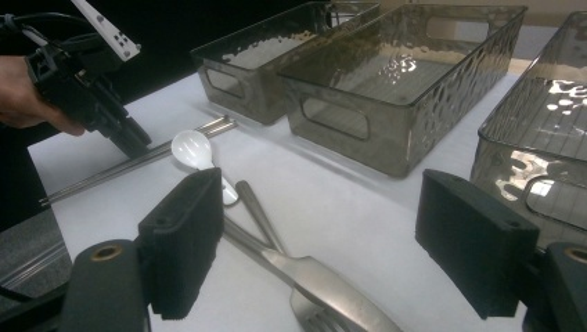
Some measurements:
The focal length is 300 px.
Between the spot at pixel <511, 179> and the spot at pixel <492, 42>, what's closest to the camera?
The spot at pixel <511, 179>.
Along the viewing direction, how far away is the spot at pixel <20, 231>?
1436 mm.
Relative to the camera, is the spot at pixel <316, 205> farther off than the spot at pixel <269, 310>?
Yes.
Tell me which of the spot at pixel <38, 259> and the spot at pixel <447, 264> sits nearer to the lens.
The spot at pixel <447, 264>.
